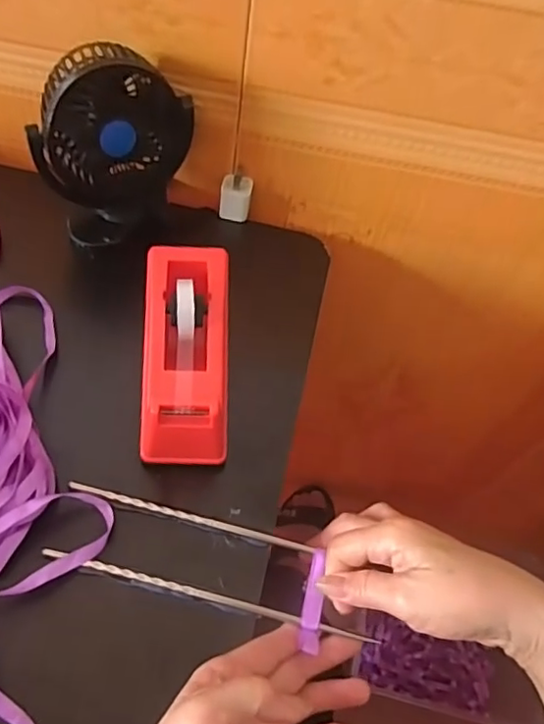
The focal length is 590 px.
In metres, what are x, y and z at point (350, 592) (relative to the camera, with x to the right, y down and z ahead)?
(0.047, 0.142, 0.354)

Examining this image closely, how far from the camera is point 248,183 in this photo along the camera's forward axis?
0.554 metres

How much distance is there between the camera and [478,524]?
1.006 metres

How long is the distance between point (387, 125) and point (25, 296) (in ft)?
1.061

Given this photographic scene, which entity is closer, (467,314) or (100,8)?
(100,8)

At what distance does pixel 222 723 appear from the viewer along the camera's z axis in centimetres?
26.8

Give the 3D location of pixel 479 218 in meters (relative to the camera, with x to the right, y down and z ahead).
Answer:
(0.182, -0.124, 0.572)

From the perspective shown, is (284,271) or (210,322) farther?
(284,271)

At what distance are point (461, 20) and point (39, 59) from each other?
1.055 feet

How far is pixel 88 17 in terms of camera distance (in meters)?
0.473

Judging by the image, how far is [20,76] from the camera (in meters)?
0.513

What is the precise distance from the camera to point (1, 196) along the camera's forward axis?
554mm

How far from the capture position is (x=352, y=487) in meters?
1.008

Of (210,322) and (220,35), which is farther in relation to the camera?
(220,35)

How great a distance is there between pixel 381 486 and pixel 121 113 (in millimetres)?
720

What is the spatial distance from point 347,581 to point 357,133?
0.357 meters

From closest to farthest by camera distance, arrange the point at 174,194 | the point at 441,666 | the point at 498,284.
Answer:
the point at 174,194 < the point at 498,284 < the point at 441,666

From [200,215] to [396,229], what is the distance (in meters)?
0.183

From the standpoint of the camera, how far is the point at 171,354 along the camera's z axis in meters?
0.402

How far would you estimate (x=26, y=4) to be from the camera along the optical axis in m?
0.470

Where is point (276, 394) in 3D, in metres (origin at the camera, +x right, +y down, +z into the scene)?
(0.002, 0.027, 0.461)

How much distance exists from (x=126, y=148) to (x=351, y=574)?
0.358m

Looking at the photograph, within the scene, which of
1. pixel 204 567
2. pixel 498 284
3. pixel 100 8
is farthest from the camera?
pixel 498 284
